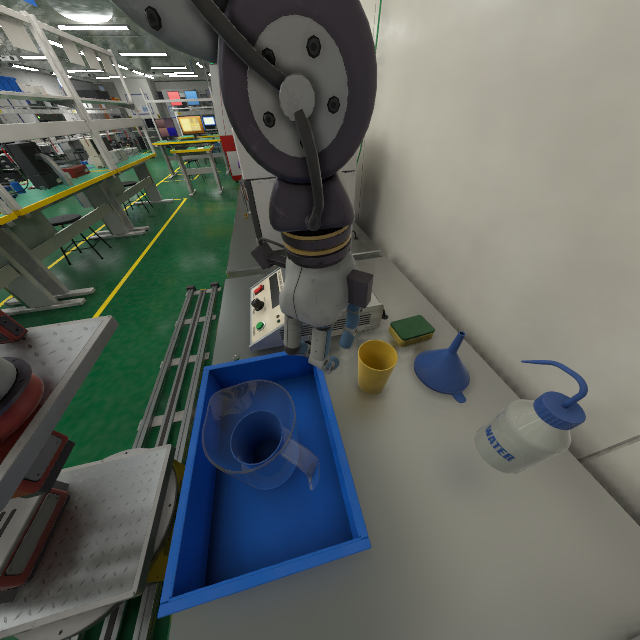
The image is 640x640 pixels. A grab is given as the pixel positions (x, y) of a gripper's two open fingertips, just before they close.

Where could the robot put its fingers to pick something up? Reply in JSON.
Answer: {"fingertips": [[353, 366], [394, 383]]}

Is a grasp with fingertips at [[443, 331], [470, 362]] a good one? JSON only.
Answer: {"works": true}

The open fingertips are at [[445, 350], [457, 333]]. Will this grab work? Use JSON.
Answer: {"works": true}

